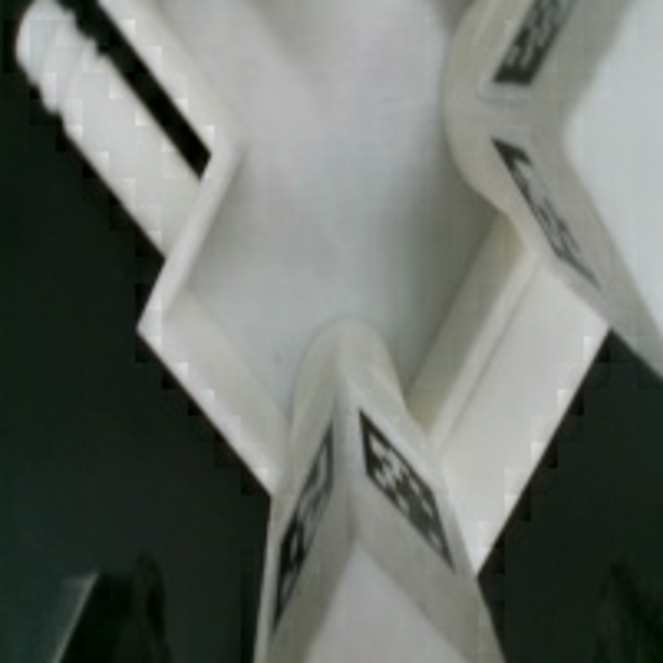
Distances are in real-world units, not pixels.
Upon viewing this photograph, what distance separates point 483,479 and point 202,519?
0.288ft

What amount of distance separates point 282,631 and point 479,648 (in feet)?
0.108

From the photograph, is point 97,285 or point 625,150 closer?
point 625,150

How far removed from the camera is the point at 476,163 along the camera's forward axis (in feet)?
0.428

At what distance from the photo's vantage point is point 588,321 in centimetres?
13.1

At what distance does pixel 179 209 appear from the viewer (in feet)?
0.442

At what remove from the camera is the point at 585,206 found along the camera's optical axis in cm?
7.2

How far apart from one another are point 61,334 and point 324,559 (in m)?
0.111

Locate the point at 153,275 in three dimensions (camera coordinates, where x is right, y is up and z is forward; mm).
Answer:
(-53, 9, 156)

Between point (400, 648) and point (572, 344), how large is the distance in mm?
81

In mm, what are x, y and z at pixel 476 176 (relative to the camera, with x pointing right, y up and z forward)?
(39, 23, 138)

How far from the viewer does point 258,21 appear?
14.6 centimetres

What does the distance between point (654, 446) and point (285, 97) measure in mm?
134

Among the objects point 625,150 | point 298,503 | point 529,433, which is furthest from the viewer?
point 529,433

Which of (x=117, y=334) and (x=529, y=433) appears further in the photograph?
(x=117, y=334)

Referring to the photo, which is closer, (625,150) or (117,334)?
(625,150)

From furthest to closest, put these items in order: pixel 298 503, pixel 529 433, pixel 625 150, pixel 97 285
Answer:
1. pixel 97 285
2. pixel 529 433
3. pixel 298 503
4. pixel 625 150

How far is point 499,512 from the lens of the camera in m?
0.139

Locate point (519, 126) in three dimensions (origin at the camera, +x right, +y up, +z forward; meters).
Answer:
(0.031, 0.019, 0.084)

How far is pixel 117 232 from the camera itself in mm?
154

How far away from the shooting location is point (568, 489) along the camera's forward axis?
169 mm

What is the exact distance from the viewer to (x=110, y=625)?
7.4cm

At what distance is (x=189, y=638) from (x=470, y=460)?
99mm
